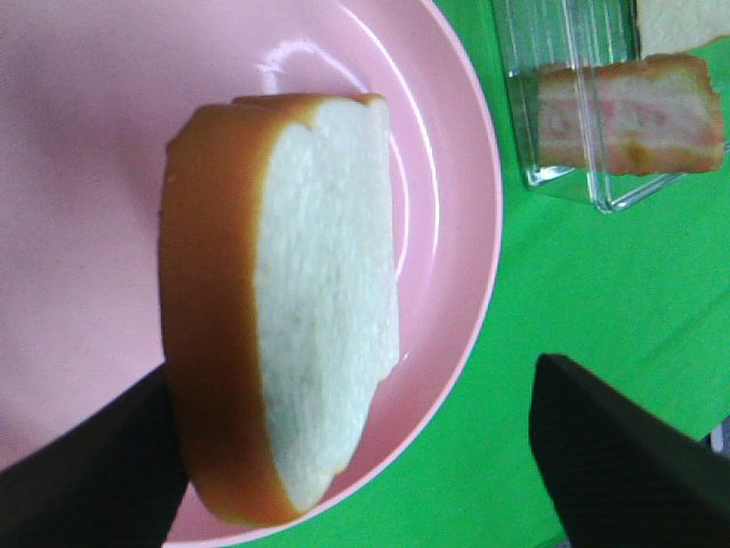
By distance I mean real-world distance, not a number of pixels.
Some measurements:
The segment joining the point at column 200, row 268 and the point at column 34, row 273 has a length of 106 mm.
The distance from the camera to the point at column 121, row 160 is 178 mm.
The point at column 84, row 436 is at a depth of 86 mm.
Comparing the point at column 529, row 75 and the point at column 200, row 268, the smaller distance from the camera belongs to the point at column 200, row 268.
